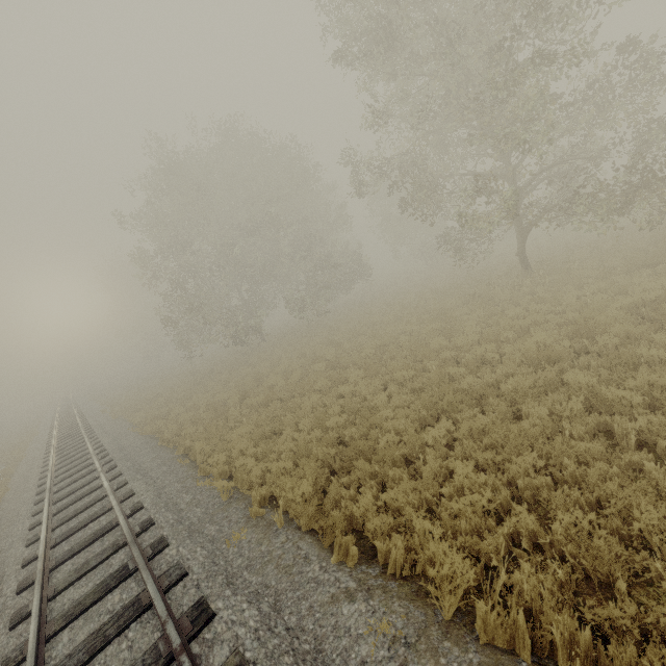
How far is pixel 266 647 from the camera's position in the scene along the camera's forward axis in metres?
3.84

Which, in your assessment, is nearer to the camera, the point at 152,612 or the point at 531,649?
the point at 531,649

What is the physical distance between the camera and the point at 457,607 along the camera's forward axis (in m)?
3.93

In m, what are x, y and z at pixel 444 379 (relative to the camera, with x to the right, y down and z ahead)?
(3.04, 1.26, 9.05)

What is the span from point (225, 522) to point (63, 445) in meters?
18.7

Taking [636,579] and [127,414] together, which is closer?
[636,579]

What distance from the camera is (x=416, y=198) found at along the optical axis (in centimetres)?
1684

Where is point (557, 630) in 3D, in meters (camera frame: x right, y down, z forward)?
(2.14, 2.84, 3.18)

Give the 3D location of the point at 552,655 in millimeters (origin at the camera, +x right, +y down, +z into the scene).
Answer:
(2113, 3107, 3213)

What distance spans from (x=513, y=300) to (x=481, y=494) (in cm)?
1132

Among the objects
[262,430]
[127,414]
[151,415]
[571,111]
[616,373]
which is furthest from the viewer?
[127,414]

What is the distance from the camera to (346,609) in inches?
159

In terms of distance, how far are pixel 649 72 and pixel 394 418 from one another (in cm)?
1528

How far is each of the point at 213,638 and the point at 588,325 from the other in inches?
397

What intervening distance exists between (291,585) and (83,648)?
10.2ft

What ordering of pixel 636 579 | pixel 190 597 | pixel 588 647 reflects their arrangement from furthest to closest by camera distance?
pixel 190 597
pixel 636 579
pixel 588 647

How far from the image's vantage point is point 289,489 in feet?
22.9

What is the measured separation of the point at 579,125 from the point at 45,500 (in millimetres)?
23911

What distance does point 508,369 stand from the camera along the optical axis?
28.2 feet

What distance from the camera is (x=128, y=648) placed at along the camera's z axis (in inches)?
178

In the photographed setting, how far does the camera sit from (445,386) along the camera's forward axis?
8.36 metres

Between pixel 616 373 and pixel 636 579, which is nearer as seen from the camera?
pixel 636 579

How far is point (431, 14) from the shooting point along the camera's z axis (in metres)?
12.2
